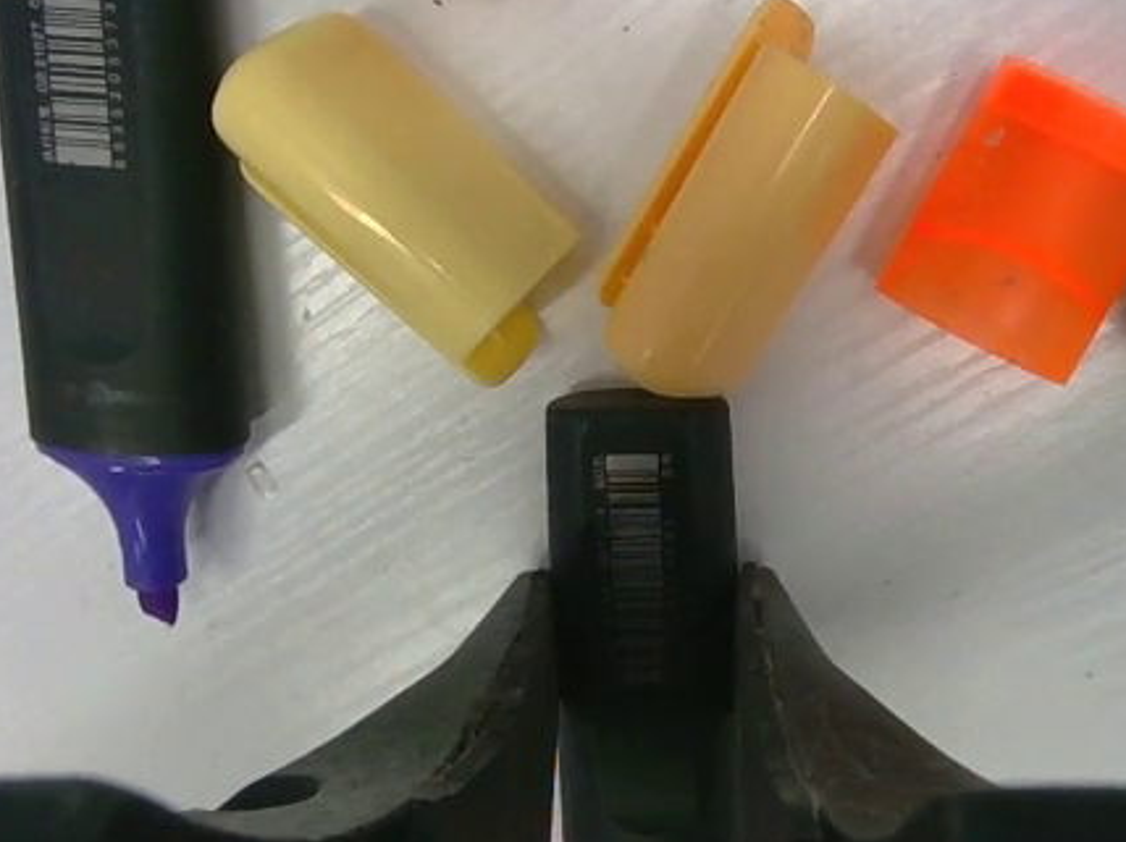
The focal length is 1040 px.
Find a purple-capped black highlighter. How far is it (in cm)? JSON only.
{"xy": [127, 268], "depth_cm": 12.3}
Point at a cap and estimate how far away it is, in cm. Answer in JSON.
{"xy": [1056, 192], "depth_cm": 11.7}
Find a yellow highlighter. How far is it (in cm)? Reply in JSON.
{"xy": [780, 150], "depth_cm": 11.2}
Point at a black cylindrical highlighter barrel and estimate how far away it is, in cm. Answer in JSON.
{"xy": [636, 460], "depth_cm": 13.2}
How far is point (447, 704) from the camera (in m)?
0.095
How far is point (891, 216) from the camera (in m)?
0.130
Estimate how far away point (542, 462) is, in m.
0.144
